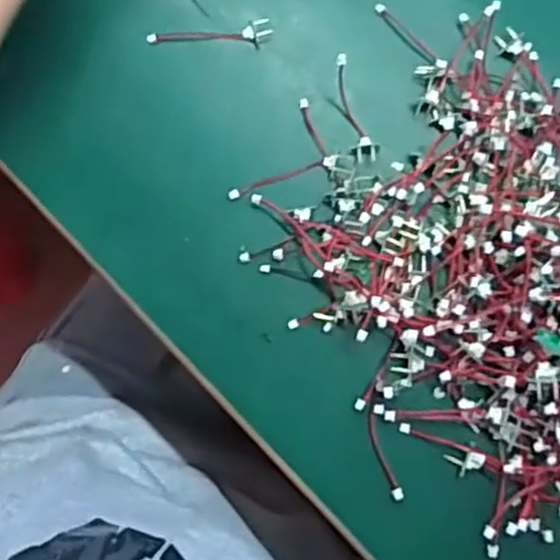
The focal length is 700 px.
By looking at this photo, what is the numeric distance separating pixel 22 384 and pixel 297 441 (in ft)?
0.87

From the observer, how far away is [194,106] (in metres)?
0.37

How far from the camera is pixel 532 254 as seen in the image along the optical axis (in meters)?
0.34

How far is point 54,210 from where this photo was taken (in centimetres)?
36.5

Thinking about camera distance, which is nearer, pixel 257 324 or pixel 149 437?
pixel 257 324

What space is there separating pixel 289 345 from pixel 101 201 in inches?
4.94

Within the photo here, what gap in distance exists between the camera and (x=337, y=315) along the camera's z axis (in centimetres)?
35.1

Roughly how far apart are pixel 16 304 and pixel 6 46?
0.82 metres

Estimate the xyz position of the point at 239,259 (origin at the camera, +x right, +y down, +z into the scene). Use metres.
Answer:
(-0.021, -0.012, 0.361)

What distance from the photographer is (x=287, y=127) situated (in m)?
0.37

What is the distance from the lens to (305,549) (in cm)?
46.9

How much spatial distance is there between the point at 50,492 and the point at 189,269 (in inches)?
5.02

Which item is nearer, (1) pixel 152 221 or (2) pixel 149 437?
(1) pixel 152 221

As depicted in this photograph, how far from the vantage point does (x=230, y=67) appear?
37.1 cm

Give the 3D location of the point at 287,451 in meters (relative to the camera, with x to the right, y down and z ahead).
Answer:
(0.003, 0.081, 0.359)

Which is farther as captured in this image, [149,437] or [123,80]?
[149,437]

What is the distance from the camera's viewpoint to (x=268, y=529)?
0.47 metres

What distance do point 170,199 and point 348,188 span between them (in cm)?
9.5

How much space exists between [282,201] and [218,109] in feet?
0.20

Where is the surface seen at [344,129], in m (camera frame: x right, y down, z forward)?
(0.035, -0.081, 0.365)

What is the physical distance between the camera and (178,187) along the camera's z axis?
369 mm
